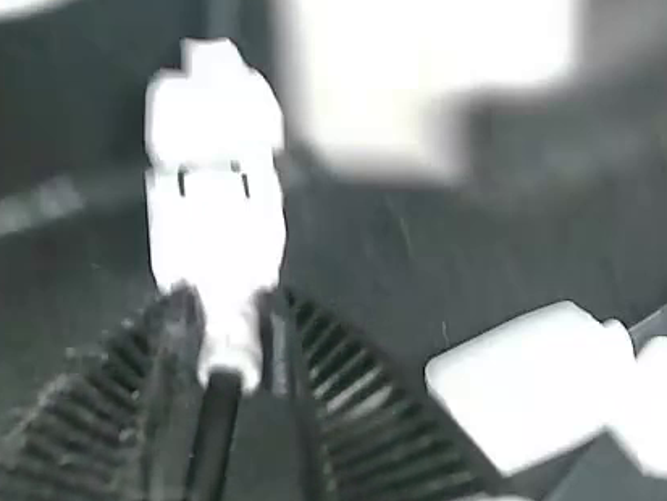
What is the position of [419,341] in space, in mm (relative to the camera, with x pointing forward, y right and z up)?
(218, 25, -26)

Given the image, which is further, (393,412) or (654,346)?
(654,346)

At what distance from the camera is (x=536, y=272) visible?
0.215 meters

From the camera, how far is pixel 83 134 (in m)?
0.174

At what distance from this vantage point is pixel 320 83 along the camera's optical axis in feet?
0.587

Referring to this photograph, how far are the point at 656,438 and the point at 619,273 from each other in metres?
0.047

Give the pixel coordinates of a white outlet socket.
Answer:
[212,194]

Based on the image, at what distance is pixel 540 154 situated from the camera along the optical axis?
19.8 cm

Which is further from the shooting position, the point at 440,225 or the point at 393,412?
the point at 440,225

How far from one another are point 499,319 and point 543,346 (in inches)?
0.68

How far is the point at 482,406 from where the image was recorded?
207 mm

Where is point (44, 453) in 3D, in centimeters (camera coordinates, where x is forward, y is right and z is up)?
(8.9, -3.5, -2.5)

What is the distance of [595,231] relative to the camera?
0.212 meters

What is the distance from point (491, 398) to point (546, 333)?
0.077ft

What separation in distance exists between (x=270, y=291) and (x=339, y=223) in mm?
66

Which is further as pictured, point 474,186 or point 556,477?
point 556,477

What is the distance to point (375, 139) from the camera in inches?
7.41

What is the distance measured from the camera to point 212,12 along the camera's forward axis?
0.548ft
